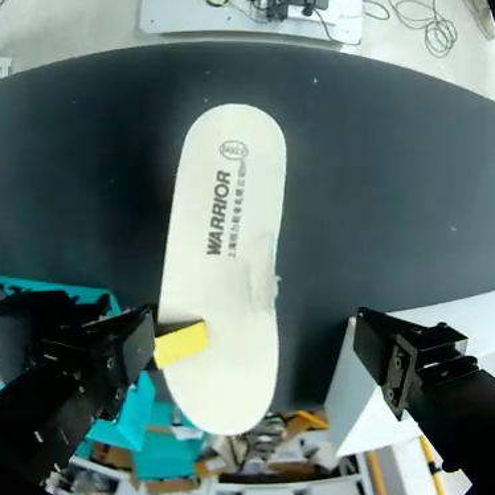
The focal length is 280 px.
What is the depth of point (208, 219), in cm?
16.9
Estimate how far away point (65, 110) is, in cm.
28.6
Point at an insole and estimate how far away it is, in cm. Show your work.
Pixel: (220, 281)
Edges: (164, 267), (274, 271)
Span in pixels = sqrt((274 - 164)^2 + (271 - 267)^2) = 110 px
Physical span: about 6.9 cm
Depth = focal length * physical span / span in pixels = 280 * 6.9 / 110 = 17.6 cm
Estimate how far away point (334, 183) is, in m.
0.330
